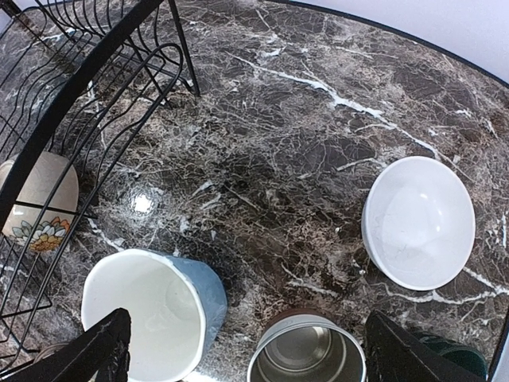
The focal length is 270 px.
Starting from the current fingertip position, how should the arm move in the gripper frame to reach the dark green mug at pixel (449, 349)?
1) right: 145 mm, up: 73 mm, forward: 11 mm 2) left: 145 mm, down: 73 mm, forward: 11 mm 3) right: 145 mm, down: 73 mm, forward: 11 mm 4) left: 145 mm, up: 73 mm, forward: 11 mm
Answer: 3
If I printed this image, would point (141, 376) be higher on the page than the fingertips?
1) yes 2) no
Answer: 2
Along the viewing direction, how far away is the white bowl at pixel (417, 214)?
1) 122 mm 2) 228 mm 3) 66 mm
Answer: 2
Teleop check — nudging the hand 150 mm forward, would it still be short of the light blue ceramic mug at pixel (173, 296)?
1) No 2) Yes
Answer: 1
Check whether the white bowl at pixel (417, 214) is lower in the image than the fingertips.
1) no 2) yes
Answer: 1
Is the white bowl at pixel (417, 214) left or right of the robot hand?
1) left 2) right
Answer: 2
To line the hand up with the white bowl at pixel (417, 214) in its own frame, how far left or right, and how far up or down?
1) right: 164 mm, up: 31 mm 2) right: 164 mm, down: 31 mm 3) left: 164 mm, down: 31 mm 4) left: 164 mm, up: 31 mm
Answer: 2
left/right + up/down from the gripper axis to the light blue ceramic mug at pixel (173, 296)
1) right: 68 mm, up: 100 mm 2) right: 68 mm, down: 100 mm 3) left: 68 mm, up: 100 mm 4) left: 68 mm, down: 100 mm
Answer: 4
